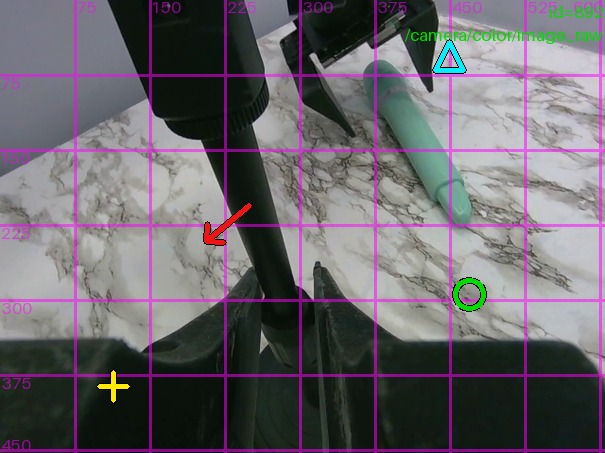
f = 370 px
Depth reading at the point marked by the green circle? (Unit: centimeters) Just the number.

28.8

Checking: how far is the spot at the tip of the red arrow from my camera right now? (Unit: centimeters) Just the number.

35.7

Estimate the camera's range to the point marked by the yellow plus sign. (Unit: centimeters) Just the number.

3.8

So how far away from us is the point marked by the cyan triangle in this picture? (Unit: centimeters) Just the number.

49.8

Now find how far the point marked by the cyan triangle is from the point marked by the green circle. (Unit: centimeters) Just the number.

36.1

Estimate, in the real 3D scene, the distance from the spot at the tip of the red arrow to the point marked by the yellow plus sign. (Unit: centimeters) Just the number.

32.8

